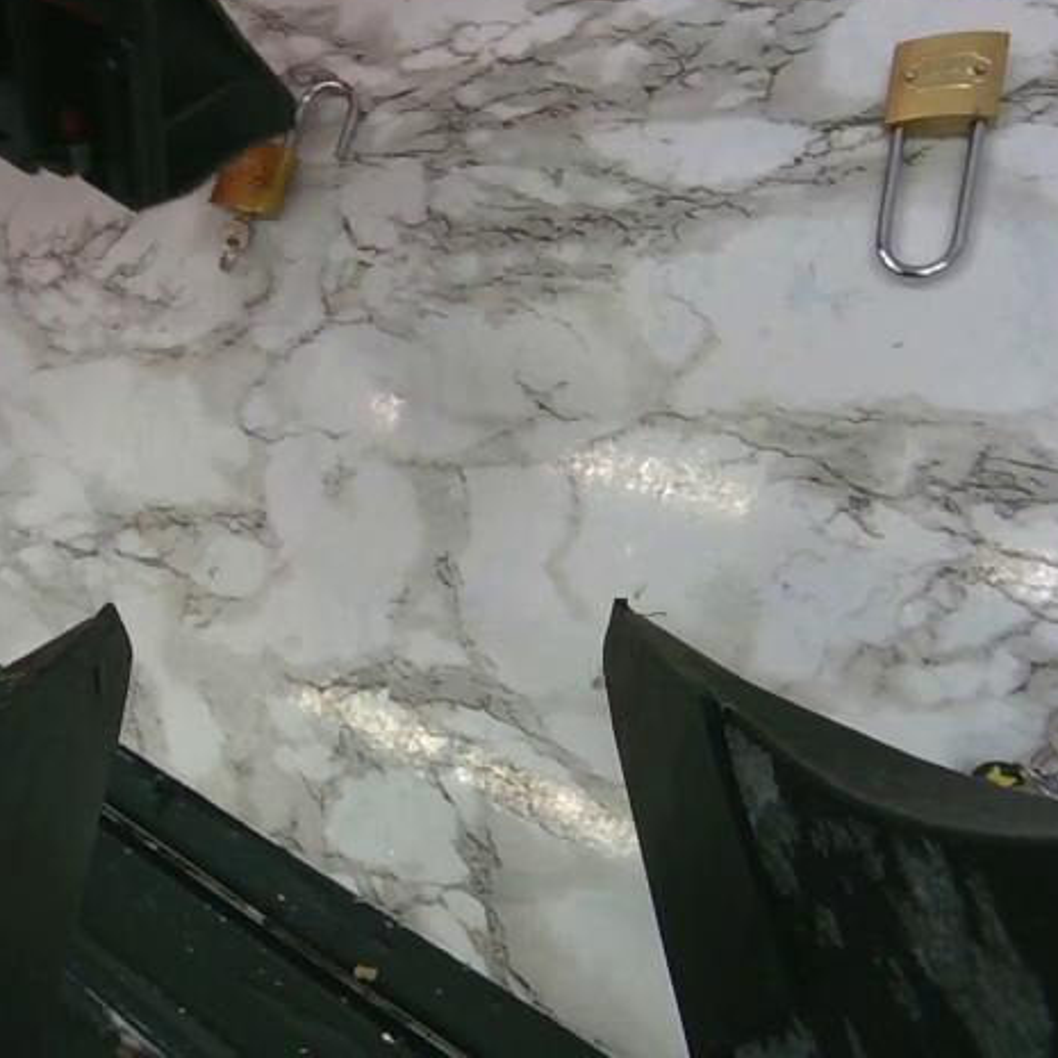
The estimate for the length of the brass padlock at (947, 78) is 71 mm.
